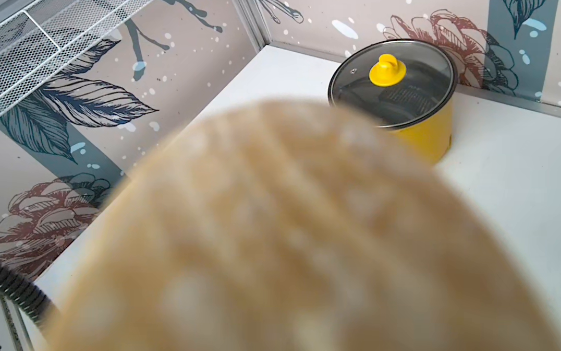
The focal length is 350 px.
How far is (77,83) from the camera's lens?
2.228ft

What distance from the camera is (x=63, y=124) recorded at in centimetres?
69.0

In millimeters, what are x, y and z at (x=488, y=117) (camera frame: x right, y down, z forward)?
(325, -86, 529)

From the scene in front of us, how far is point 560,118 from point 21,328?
90.9 cm

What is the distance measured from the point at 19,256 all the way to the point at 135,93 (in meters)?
0.369

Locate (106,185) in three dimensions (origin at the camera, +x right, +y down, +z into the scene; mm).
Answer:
(-381, 16, 797)

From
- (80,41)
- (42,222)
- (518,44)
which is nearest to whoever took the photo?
(518,44)

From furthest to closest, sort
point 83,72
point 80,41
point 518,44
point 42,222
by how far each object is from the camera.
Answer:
point 42,222
point 83,72
point 80,41
point 518,44

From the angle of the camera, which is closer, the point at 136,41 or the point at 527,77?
the point at 527,77

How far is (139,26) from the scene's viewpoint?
710mm

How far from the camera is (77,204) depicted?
2.523 ft

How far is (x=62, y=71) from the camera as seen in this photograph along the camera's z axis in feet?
2.142

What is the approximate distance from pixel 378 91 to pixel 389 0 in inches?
9.07

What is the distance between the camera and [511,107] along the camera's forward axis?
0.524m

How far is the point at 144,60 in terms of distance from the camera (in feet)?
2.442

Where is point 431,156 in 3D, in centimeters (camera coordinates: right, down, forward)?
(21.7, -2.6, 49.5)

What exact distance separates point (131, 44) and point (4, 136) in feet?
0.886

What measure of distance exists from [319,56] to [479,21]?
0.348 meters

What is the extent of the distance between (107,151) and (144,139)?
0.268ft

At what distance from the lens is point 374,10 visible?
2.055 ft

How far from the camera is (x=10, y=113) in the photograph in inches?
24.72

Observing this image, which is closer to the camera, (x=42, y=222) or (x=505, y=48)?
(x=505, y=48)

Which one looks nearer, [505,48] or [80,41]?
[505,48]
